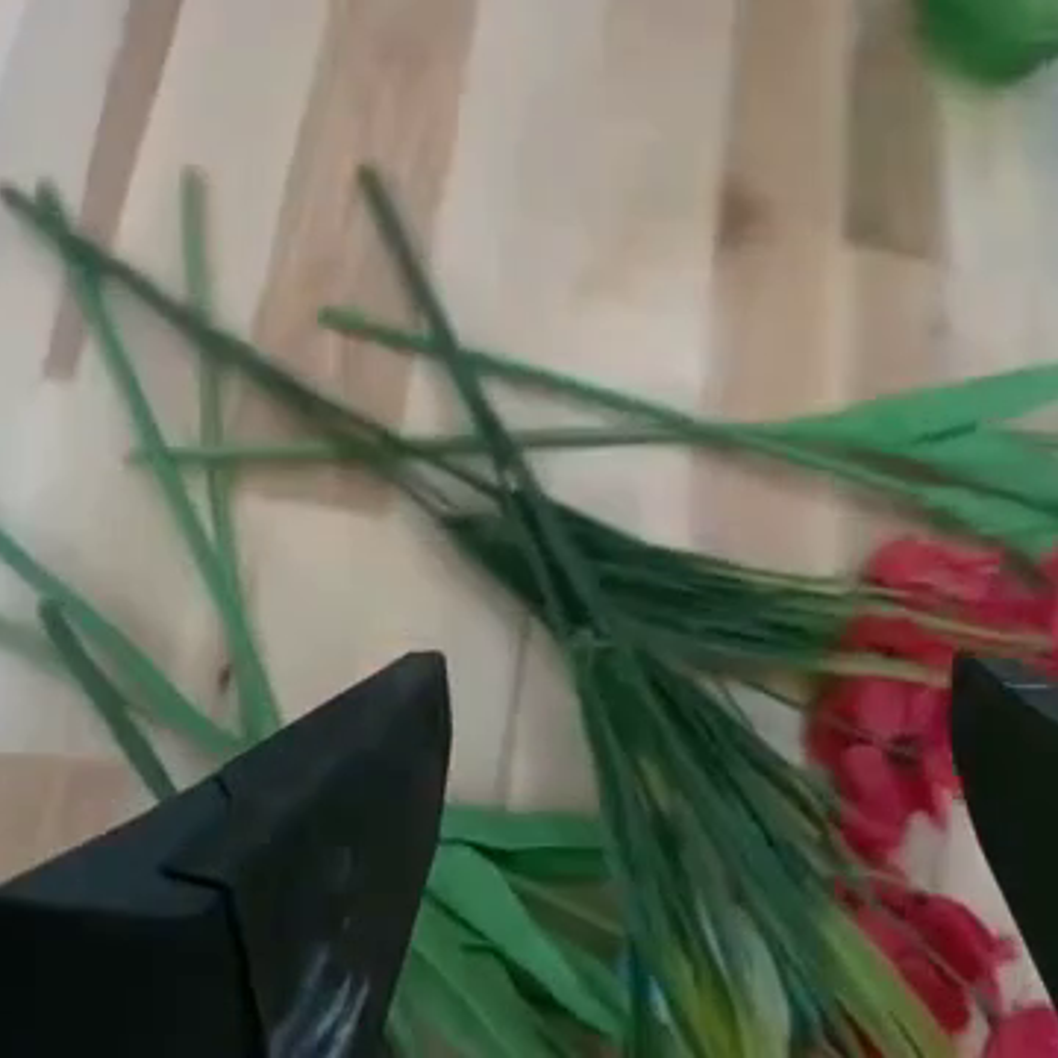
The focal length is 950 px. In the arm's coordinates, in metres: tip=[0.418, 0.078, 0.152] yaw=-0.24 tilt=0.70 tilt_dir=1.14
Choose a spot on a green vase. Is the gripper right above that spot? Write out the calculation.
Green vase: at (994, 54)
Spot straight below the gripper: (564, 788)
Gap right in the image ≈ 0.144 m
Gap up in the image ≈ 0.248 m
Image right, in the arm's axes = (cos(yaw), sin(yaw)) = (cos(-0.24), sin(-0.24)) = (0.971, -0.238)
Image up, in the arm's axes = (-sin(yaw), cos(yaw)) = (0.238, 0.971)
Move = gap right * image right + gap up * image up = 0.144 * (0.971, -0.238) + 0.248 * (0.238, 0.971) = (0.199, 0.207) m
Goal = tip + move = (0.418, 0.078) + (0.199, 0.207) = (0.617, 0.285) m
Distance to move = sqrt(0.199^2 + 0.207^2) = 0.287 m
Lined up (within 0.02 m)? 0.287 >= 0.02, so no
